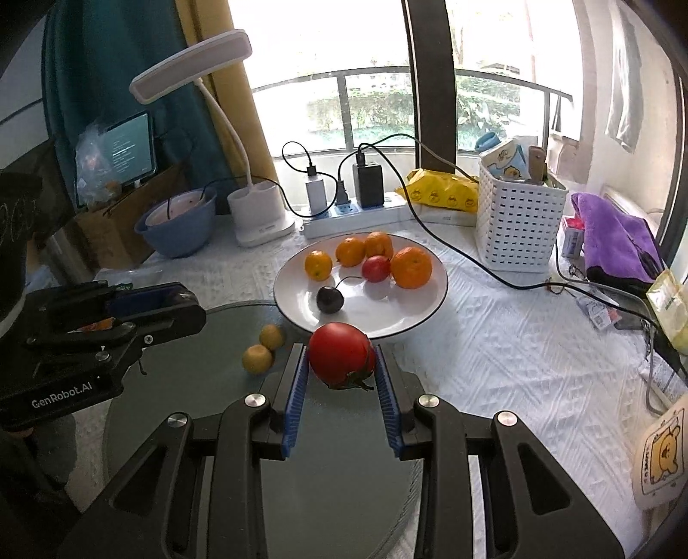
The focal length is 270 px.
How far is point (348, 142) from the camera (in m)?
1.719
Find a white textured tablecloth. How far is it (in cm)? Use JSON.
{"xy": [508, 344], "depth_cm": 20.7}
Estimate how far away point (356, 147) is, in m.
1.723
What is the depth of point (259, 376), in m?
0.221
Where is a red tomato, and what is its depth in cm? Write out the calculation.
Position in the image: (341, 354)
Edges: (308, 355), (375, 356)
Apparent size = √((375 − 308)² + (356 − 355)²) = 67 px
True size ≈ 3.0 cm
Distance = focal length × true size ÷ apparent size = 270 × 3.0 ÷ 67 = 12.1 cm
